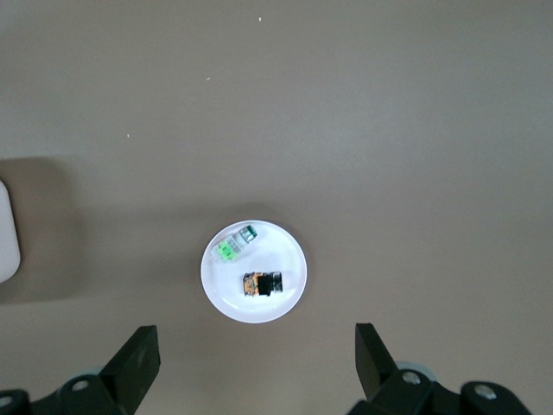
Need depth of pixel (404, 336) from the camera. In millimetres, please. Approximately 616 mm
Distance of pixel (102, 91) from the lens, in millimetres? Approximately 561 mm
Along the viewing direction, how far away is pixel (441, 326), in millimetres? Approximately 613 mm
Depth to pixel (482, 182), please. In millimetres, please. Approximately 580 mm
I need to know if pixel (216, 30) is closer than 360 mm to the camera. No
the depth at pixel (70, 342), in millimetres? Approximately 617 mm
